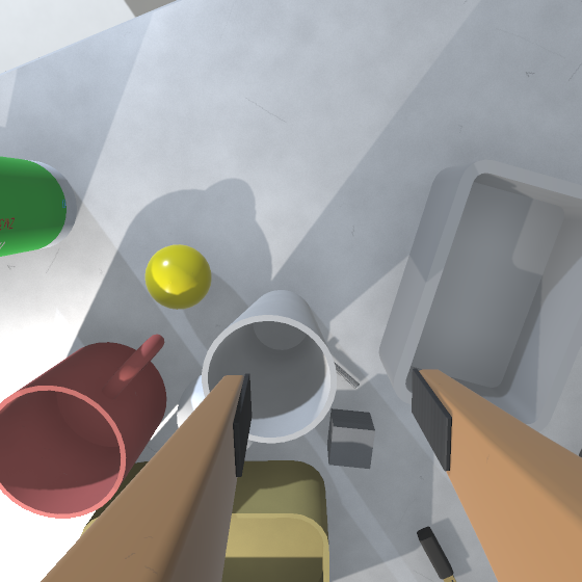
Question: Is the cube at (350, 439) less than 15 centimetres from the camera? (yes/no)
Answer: No

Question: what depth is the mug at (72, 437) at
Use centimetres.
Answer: About 35.8 centimetres

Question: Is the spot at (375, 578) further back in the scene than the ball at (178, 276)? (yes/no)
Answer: Yes

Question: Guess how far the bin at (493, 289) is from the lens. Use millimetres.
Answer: About 334 millimetres

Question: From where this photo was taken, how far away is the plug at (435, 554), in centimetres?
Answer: About 36.4 centimetres

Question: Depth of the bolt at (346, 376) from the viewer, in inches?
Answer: About 13.6 inches

